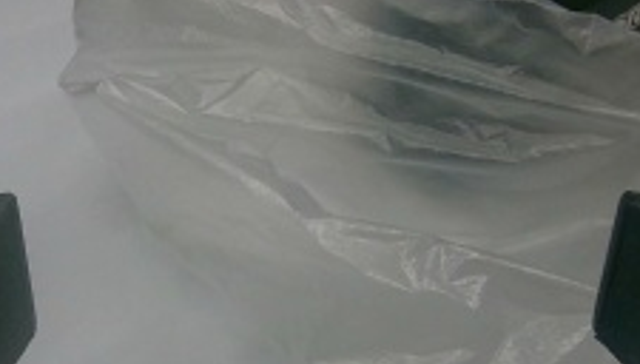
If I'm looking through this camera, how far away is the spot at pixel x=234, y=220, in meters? About 0.138 m from the camera.
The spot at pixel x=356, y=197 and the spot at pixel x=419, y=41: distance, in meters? Looks like 0.039 m.
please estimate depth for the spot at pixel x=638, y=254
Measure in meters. It's 0.086 m away.
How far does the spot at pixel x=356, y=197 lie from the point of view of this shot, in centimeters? 15.4 cm from the camera.
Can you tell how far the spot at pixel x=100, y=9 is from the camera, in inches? 6.6 in from the camera.
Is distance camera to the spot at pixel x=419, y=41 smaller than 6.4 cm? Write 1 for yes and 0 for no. 0
